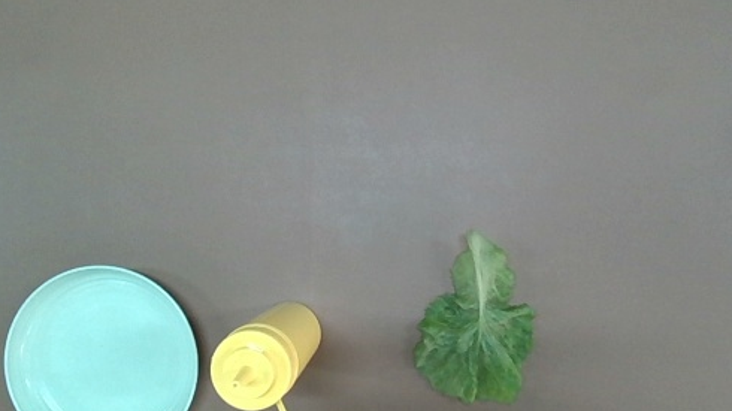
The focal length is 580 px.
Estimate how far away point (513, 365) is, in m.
0.57
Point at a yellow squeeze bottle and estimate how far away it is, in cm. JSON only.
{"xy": [260, 360], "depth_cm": 42.4}
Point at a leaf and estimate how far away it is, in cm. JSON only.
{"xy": [472, 350], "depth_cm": 57.7}
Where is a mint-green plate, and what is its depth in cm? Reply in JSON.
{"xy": [100, 363], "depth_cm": 59.5}
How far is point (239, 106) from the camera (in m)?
0.59
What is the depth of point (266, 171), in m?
0.59
